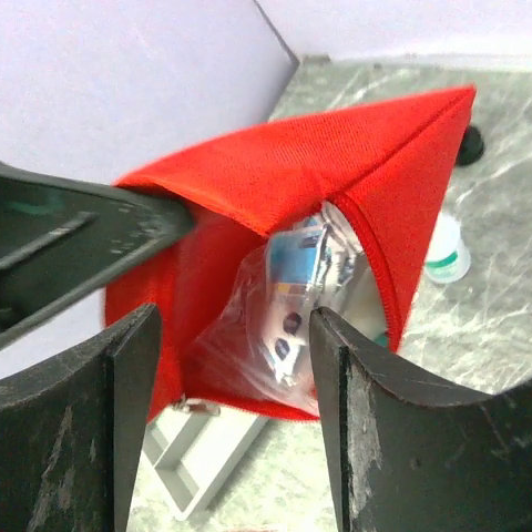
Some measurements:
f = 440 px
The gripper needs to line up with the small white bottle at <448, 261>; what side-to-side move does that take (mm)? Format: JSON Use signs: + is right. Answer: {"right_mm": 175}
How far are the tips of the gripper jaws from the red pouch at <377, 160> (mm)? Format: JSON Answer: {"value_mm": 68}
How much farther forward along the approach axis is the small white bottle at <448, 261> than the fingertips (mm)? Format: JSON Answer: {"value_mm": 161}
